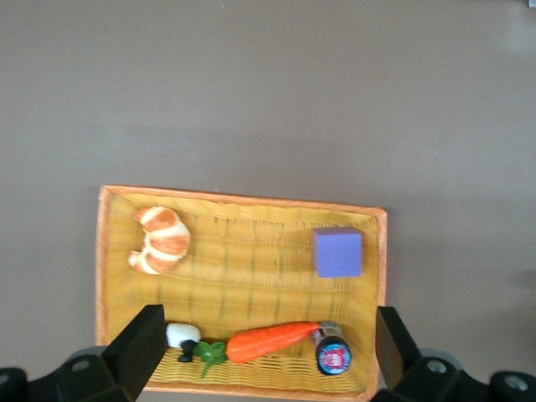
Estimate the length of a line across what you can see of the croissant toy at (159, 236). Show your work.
True size ≈ 9.4 cm
Edge pixels: (156, 273), (163, 208)
Size in the image = √((163 - 156)² + (273 - 208)²) = 65 px
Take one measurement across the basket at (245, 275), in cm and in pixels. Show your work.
True size ≈ 40.1 cm
Edge pixels: (96, 285), (383, 304)
Size in the image = √((383 - 96)² + (304 - 285)²) = 288 px
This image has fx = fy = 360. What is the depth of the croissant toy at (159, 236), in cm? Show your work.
Distance = focal length × true size / size in the image = 360 × 9.4 / 65 = 52.1 cm
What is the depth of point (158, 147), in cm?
55.0
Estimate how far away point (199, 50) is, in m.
0.55
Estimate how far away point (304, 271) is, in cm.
56.2
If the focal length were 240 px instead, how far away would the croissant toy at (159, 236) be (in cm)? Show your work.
Distance = focal length × true size / size in the image = 240 × 9.4 / 65 = 34.7 cm
